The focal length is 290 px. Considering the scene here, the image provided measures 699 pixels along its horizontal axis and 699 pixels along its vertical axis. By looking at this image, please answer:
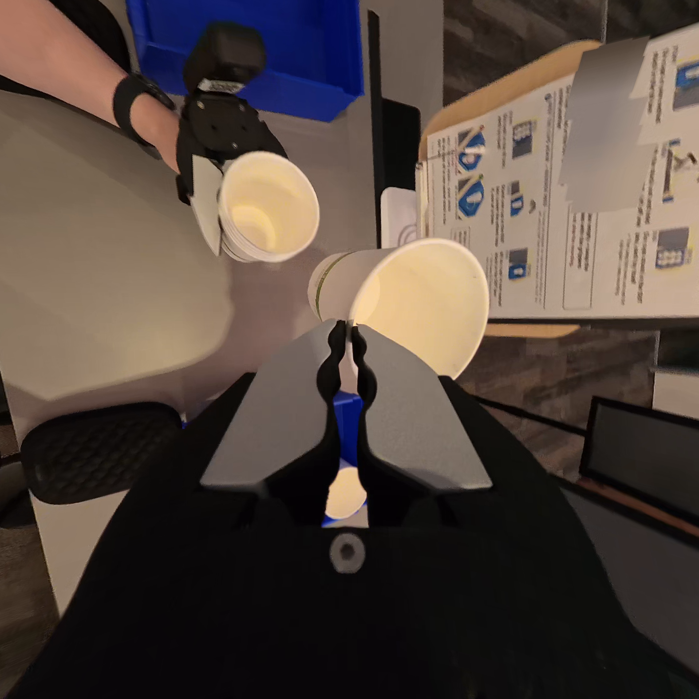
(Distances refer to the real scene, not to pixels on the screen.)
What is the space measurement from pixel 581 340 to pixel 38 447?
2.96 m

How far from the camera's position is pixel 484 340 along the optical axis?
5.938 feet

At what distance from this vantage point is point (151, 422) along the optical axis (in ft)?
1.45

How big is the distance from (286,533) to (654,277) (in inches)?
18.06

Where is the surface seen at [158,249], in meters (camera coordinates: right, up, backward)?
(-0.284, 0.149, -0.438)

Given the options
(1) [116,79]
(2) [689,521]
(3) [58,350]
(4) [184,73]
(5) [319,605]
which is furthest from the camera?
(2) [689,521]

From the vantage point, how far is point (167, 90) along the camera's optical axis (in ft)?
1.36

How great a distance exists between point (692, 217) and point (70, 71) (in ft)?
2.20

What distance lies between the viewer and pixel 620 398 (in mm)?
2722

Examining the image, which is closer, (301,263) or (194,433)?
(194,433)

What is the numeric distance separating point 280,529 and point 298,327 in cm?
50.7

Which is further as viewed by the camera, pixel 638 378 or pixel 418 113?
pixel 638 378

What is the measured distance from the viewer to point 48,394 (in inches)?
15.77

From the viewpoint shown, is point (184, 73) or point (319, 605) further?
point (184, 73)

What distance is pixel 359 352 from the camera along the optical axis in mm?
115

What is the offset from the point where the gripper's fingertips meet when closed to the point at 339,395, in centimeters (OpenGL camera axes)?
(-1.8, -9.3, -38.0)

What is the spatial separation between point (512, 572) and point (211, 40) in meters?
0.34

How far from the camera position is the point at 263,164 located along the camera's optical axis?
0.26 m

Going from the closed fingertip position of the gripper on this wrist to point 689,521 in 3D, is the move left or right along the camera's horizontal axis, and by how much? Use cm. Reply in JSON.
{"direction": "right", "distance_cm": 79.3}

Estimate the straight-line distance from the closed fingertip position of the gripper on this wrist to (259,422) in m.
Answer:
0.08

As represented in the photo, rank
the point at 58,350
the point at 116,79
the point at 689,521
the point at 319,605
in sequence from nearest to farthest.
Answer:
the point at 319,605 → the point at 116,79 → the point at 58,350 → the point at 689,521

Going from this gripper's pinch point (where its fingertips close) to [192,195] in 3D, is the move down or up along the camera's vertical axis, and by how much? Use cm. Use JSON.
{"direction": "up", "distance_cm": 14.0}

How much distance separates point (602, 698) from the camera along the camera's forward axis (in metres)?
0.04

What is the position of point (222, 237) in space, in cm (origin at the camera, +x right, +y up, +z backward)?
(-13.3, 11.7, -30.8)

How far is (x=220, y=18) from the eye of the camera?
435 mm

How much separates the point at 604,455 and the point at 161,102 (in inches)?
47.87

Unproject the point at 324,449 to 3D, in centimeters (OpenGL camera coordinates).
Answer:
(-0.6, -2.4, -7.1)
